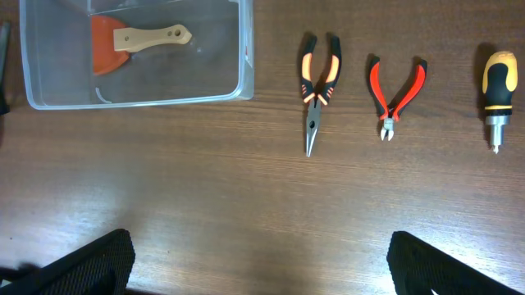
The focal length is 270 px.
Give the lateral move that would center the gripper on the stubby screwdriver at (498, 85). No need to be exact. Tell me briefly.
Answer:
It comes to 28 cm right.
From where this photo was taken, how far away is the stubby screwdriver at (498, 85)? No need to be exact. Tell me briefly.
Answer:
Estimated at 31 cm.
